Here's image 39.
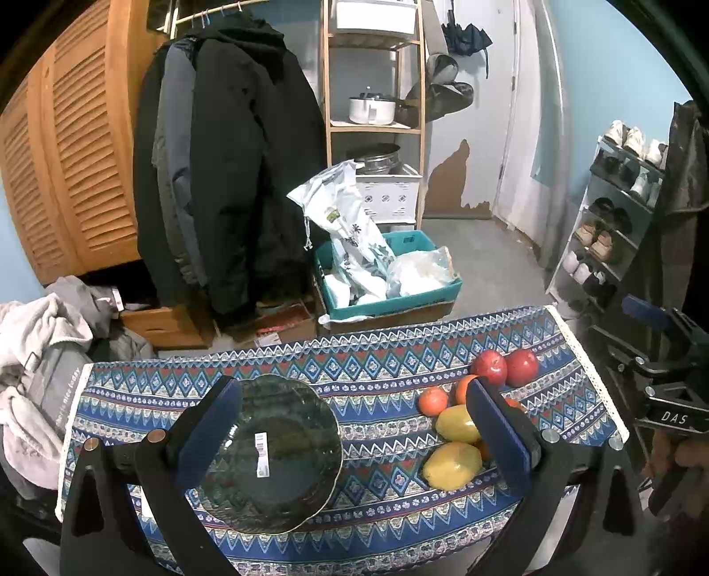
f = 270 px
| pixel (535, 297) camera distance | 119 centimeters |
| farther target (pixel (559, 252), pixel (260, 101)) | pixel (559, 252) |
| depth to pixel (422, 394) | 41 centimeters |
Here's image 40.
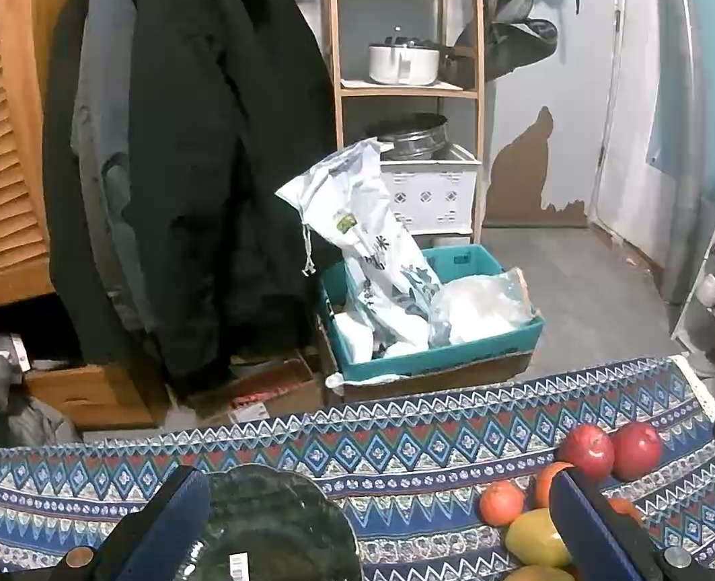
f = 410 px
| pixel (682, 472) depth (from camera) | 38 centimeters |
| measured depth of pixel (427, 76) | 77 centimeters |
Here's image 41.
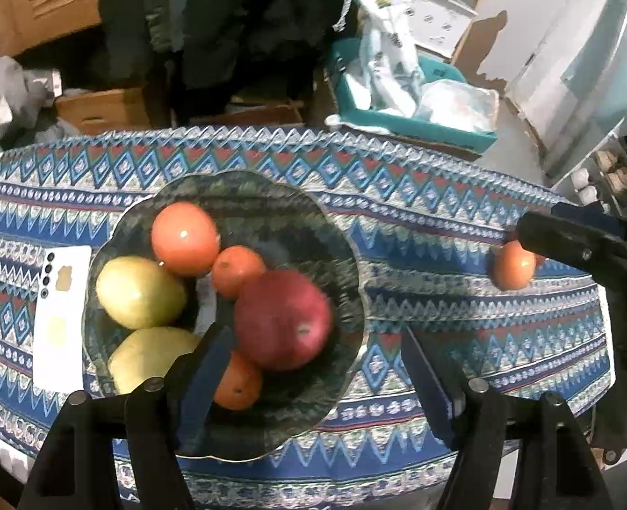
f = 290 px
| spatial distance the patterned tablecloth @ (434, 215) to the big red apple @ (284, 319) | 25 centimeters |
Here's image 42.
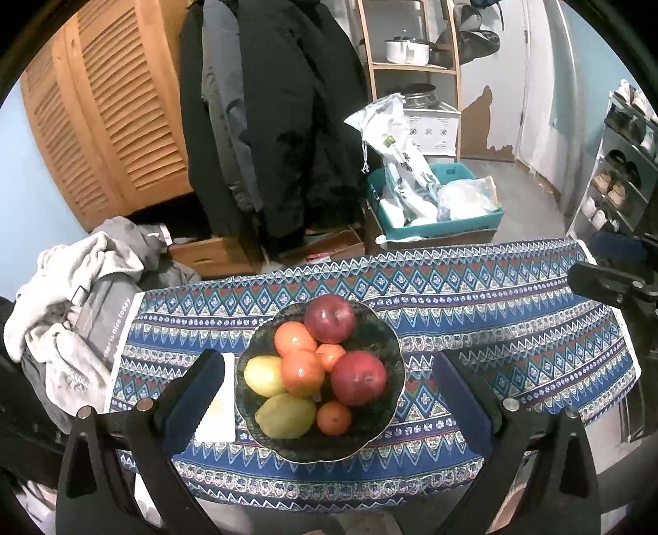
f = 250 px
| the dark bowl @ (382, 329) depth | 34 centimeters |
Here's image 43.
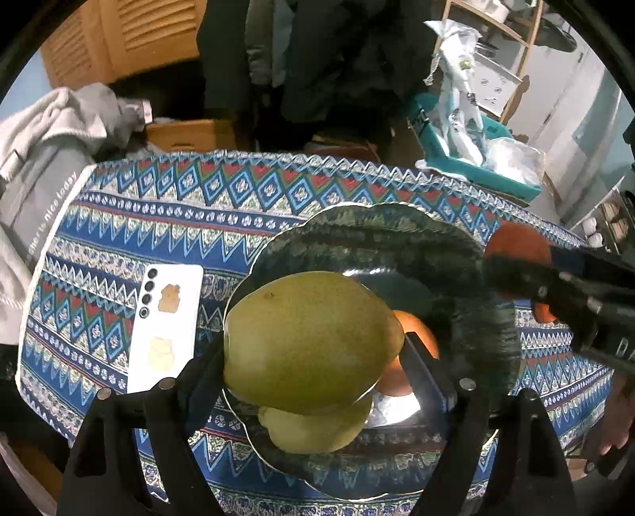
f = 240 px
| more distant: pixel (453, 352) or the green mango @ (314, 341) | pixel (453, 352) |
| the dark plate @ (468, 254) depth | 19 centimeters |
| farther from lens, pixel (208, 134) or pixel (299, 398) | pixel (208, 134) |
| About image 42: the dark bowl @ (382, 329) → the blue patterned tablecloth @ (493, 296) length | 25 centimeters |
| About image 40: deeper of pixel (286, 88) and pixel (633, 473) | pixel (286, 88) |
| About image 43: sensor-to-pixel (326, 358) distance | 8 centimeters |
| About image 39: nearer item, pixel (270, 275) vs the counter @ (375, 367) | the counter @ (375, 367) |
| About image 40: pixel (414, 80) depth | 76 centimeters |
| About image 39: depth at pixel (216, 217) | 49 centimeters |
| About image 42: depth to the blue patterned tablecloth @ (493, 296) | 40 centimeters |
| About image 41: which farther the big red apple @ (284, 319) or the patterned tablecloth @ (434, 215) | the patterned tablecloth |
